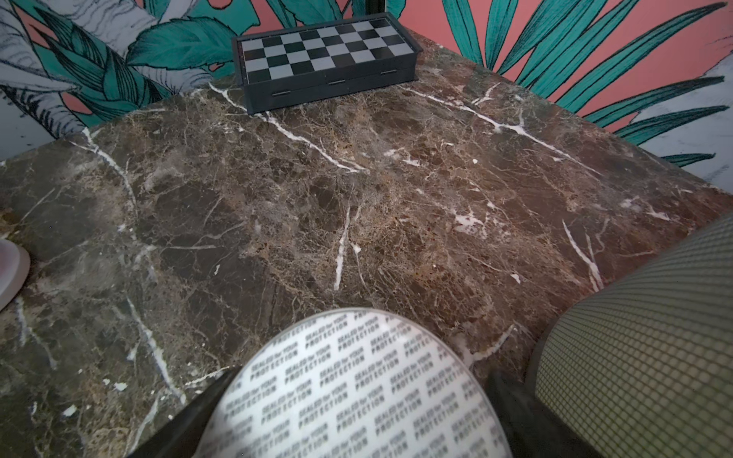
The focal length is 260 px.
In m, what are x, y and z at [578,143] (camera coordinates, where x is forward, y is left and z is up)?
(0.314, -0.265, 0.105)

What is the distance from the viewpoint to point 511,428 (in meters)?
0.072

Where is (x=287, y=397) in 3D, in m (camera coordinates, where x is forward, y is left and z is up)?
(0.074, 0.022, -0.044)

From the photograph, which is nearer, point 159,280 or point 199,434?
point 199,434

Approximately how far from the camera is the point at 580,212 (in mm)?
262

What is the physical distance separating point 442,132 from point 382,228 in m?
0.159

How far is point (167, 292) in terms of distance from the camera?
0.711 feet

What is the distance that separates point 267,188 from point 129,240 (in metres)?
0.133

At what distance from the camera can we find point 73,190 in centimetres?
27.4

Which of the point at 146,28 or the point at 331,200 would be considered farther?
the point at 146,28

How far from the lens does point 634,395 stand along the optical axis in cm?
10.8

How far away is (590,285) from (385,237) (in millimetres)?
180

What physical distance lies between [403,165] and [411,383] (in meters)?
0.249

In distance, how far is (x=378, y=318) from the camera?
0.086 metres

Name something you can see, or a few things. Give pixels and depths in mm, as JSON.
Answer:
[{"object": "tall jar", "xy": [349, 389], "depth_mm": 75}]

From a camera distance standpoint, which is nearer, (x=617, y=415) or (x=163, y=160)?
(x=617, y=415)

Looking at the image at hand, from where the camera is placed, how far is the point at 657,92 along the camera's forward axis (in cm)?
30.5

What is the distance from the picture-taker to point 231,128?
1.073 feet
